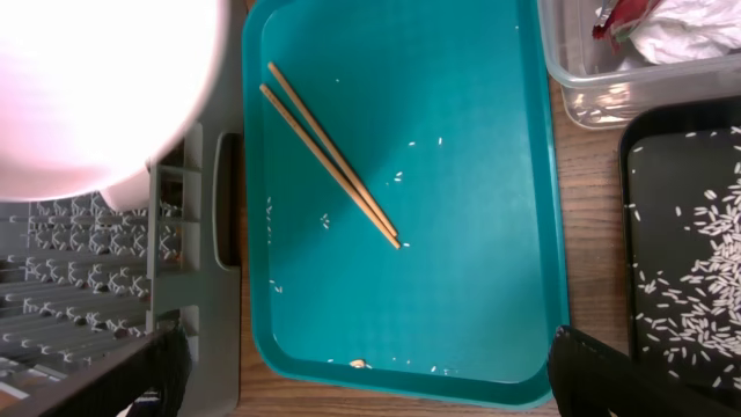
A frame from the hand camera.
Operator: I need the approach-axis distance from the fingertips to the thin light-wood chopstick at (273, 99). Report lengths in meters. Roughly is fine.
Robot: 0.35
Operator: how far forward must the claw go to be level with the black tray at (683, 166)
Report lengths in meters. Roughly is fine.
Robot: 0.17
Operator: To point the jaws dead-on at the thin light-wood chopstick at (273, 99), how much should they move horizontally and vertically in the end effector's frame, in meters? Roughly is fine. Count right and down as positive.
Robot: (-0.10, -0.01)
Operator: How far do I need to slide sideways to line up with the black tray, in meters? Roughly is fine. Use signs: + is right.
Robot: +0.21
